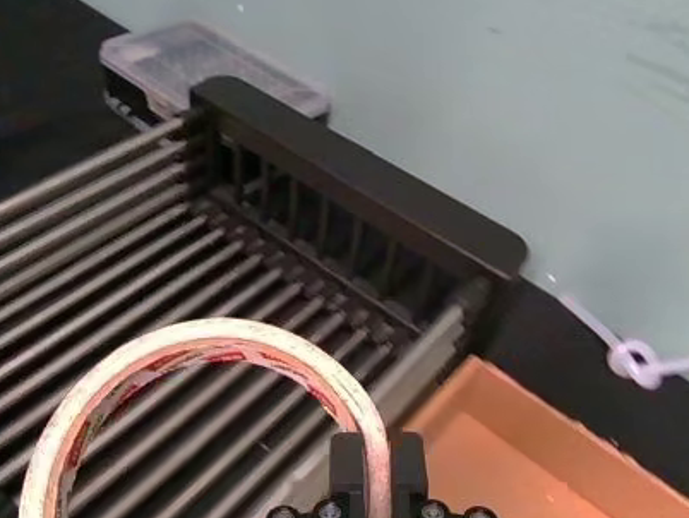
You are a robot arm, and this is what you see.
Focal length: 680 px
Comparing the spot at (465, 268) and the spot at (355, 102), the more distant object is the spot at (355, 102).
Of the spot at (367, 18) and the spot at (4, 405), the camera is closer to the spot at (4, 405).
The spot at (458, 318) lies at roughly 11.7 inches from the camera.
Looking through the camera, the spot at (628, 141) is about 13.3 inches away.
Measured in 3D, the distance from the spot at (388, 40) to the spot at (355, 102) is 2.2 inches.
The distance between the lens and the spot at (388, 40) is 16.4 inches.
